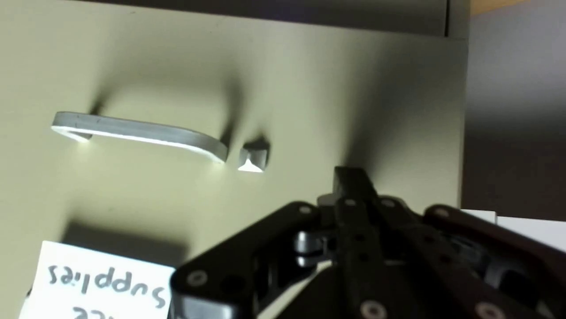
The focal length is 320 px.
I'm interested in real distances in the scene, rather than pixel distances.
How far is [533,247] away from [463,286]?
0.142 feet

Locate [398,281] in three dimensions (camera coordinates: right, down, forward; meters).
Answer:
(0.030, 0.032, 0.087)

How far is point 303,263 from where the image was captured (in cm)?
12.3

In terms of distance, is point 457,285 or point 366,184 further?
point 366,184

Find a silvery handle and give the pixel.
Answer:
[137, 130]

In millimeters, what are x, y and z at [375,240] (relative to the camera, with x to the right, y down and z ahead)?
(27, 24, 96)

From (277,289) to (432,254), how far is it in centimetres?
5.1

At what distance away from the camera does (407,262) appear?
96mm

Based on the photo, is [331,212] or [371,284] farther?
[331,212]

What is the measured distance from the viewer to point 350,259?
0.087 m

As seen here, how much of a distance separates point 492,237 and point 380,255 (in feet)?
0.143

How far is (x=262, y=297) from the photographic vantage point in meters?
0.098

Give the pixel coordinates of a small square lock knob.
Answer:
[253, 159]

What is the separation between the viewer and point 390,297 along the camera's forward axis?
7.2cm

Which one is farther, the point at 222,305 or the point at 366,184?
the point at 366,184

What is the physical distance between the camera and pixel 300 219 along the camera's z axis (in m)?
0.114

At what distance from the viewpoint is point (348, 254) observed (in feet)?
0.294

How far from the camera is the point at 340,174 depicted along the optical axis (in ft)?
0.511
